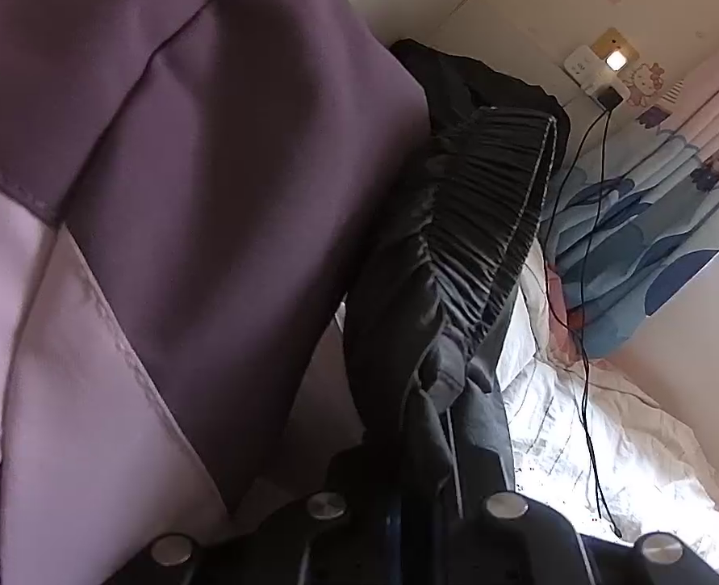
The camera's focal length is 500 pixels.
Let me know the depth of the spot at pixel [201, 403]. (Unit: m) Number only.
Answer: 0.088
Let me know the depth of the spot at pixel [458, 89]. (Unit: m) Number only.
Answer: 0.615
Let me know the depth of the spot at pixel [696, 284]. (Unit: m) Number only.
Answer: 0.915
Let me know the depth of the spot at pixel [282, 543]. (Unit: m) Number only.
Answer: 0.073
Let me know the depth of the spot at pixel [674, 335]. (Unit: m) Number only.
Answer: 0.960
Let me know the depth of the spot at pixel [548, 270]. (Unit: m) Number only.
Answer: 0.868
